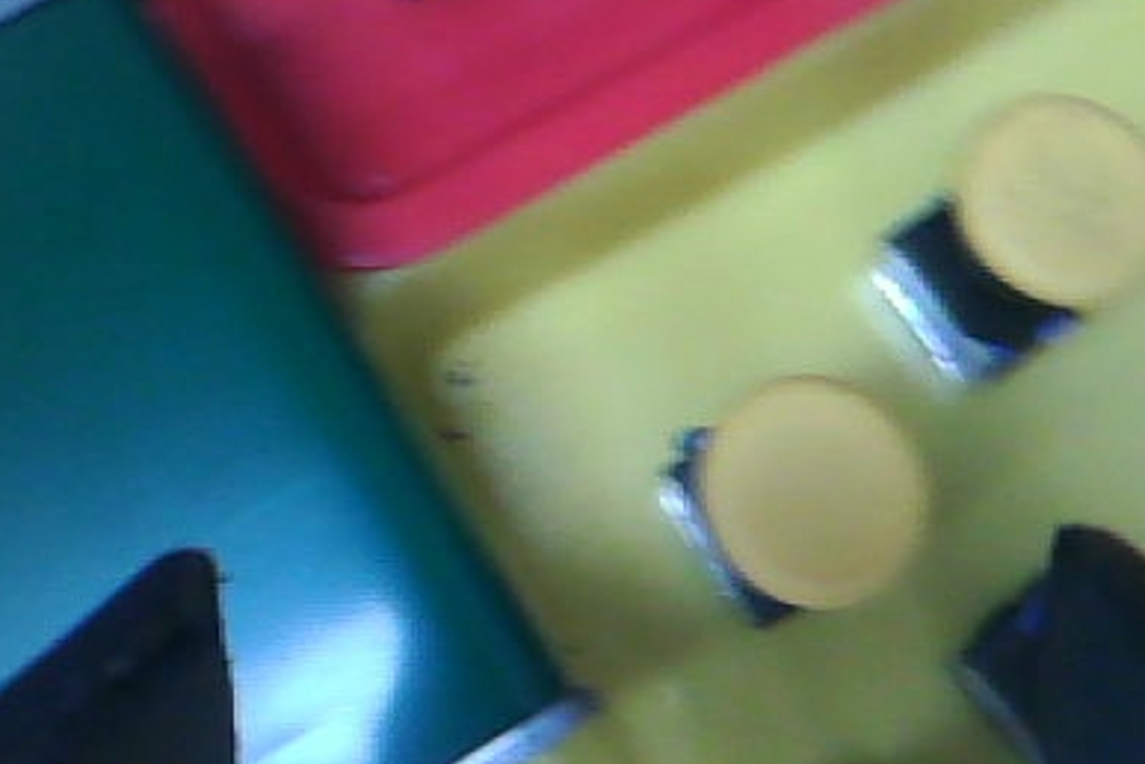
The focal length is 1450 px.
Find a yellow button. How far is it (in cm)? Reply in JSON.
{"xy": [809, 481], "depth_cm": 24.3}
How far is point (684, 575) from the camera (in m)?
0.311
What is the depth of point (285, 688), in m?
0.238
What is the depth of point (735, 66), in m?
0.307
